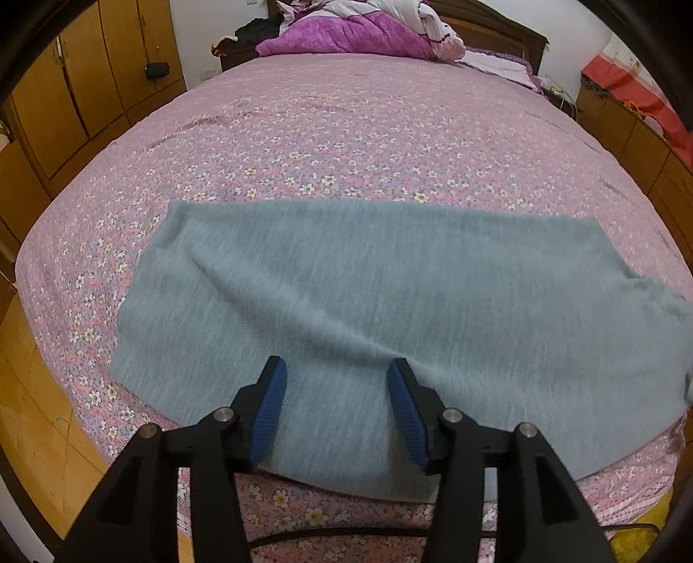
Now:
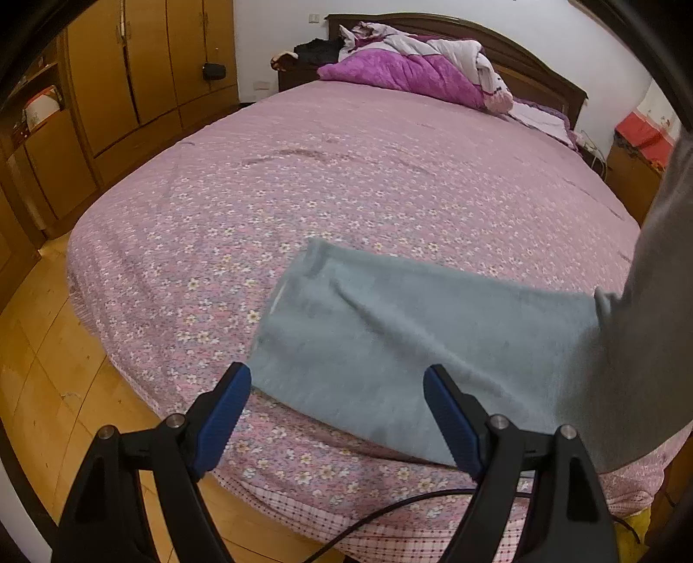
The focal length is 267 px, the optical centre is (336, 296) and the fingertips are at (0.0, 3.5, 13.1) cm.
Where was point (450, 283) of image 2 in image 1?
[344, 219]
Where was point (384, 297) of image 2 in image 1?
[245, 253]
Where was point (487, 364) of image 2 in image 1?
[403, 333]
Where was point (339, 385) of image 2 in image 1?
[191, 376]
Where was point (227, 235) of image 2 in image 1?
[112, 224]
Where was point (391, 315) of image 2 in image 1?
[247, 275]
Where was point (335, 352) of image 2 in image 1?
[185, 334]
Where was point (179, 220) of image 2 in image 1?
[81, 221]
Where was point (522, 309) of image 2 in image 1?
[467, 242]
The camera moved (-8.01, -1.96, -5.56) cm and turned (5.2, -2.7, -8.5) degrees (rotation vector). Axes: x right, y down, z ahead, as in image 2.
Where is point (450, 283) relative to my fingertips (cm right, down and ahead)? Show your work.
Match in image 1: (344, 219)
Lens distortion: too large to triangulate
Depth by eye ≈ 21.2 cm
Right of the camera ≈ 9.7 cm
Down from the camera ≈ -1.0 cm
Offset = (right, down, depth) − fingertips = (9.7, -1.0, 21.2) − (0.0, 3.5, 13.1) = (9.7, -4.5, 8.1) cm
Would the fingertips close on that exact spot? no
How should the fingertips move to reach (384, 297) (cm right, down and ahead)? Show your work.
Match in image 1: (245, 253)
Lens distortion: small
Corrected for the turn = (245, 253) rotated by (-5.2, 2.7, 8.5) degrees = (265, 266)
Parallax in x = 265 − 384 = -119 px
Pixels from centre = 265 − 336 = -71 px
Depth = (focal length × move right − pixels from centre × move ahead) ÷ parallax = (267 × (-8.01) − (-71) × (-5.56)) ÷ (-119) = (-2138.67 − 394.76) ÷ (-119) = -2533.43 ÷ (-119) = 21.3 cm
Right of the camera = (x − centre x) × depth ÷ focal length = (384 − 336) × 21.3 ÷ 267 = 3.8 cm
Down from the camera = (y − centre y) × depth ÷ focal length = (297 − 296) × 21.3 ÷ 267 = 0.1 cm
Offset = (right, down, depth) − fingertips = (3.8, 0.1, 21.3) − (0.0, 3.5, 13.1) = (3.8, -3.4, 8.2) cm
Would the fingertips close on that exact spot? no
